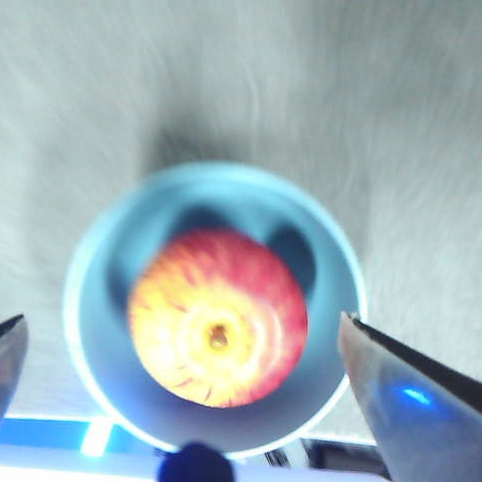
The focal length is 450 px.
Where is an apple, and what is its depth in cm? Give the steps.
Position in the image: (220, 317)
Endpoints: (146, 269), (291, 371)
Size in the image = √((291 - 146)² + (371 - 269)²) = 177 px
Actual size ≈ 7.3 cm
Depth = focal length × actual size / size in the image = 450 × 7.3 / 177 = 18.6 cm
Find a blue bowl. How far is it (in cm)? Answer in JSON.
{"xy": [92, 331], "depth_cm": 20.1}
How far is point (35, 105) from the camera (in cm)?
23.5
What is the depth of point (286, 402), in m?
0.20
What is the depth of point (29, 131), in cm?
23.7
